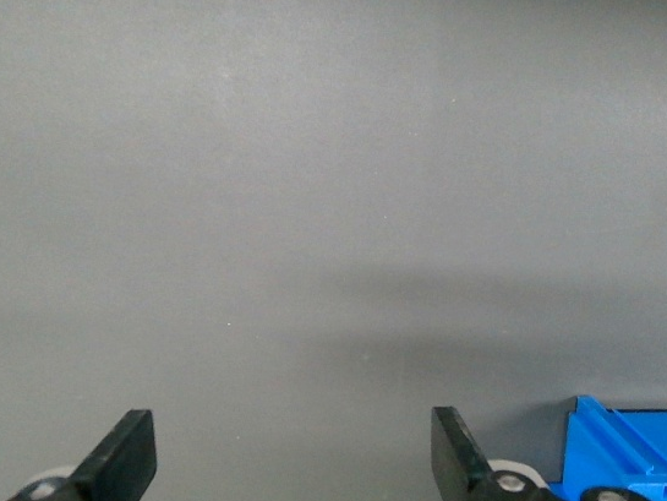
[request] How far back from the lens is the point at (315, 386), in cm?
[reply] 54.9 cm
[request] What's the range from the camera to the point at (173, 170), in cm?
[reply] 50.5 cm
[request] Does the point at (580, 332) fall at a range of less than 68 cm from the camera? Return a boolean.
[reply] true
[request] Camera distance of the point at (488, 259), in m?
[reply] 0.518 m
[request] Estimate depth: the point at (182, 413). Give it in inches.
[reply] 22.0 in
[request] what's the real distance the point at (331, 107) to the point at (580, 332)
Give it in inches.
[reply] 14.6 in
